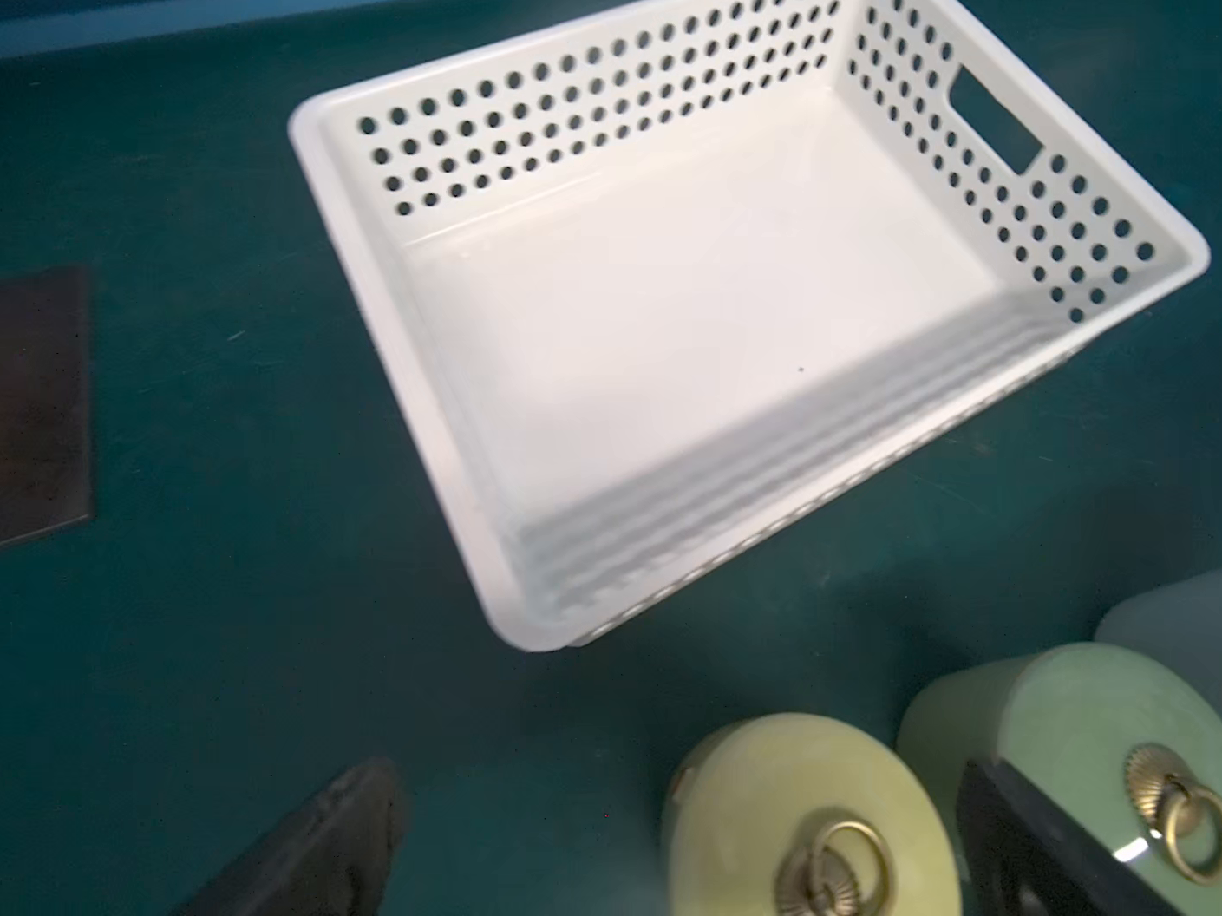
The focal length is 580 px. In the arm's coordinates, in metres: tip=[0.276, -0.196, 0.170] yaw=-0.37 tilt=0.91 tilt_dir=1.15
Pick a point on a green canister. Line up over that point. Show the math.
Green canister: at (1082, 715)
Going straight down, the gripper lands at: (654, 743)
Error right in the image ≈ 0.124 m
Error up in the image ≈ 0.009 m
Image right, in the arm's axes = (cos(yaw), sin(yaw)) = (cos(-0.37), sin(-0.37)) = (0.932, -0.362)
Image up, in the arm's axes = (-sin(yaw), cos(yaw)) = (0.362, 0.932)
Move = error right × image right + error up × image up = 0.124 × (0.932, -0.362) + 0.009 × (0.362, 0.932) = (0.119, -0.036) m
New position = tip + move = (0.276, -0.196) + (0.119, -0.036) = (0.395, -0.232) m
Length of the move = √(0.119² + (-0.036)²) = 0.124 m
Already lined up (within 0.02 m)? 0.124 ≥ 0.02, so no
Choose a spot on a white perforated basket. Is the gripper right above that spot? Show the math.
White perforated basket: at (701, 259)
Going straight down, the gripper lands at: (654, 743)
Error right in the image ≈ 0.022 m
Error up in the image ≈ 0.231 m
Image right, in the arm's axes = (cos(yaw), sin(yaw)) = (cos(-0.37), sin(-0.37)) = (0.932, -0.362)
Image up, in the arm's axes = (-sin(yaw), cos(yaw)) = (0.362, 0.932)
Move = error right × image right + error up × image up = 0.022 × (0.932, -0.362) + 0.231 × (0.362, 0.932) = (0.104, 0.207) m
New position = tip + move = (0.276, -0.196) + (0.104, 0.207) = (0.380, 0.011) m
Length of the move = √(0.104² + 0.207²) = 0.232 m
Lined up (within 0.02 m)? 0.232 ≥ 0.02, so no
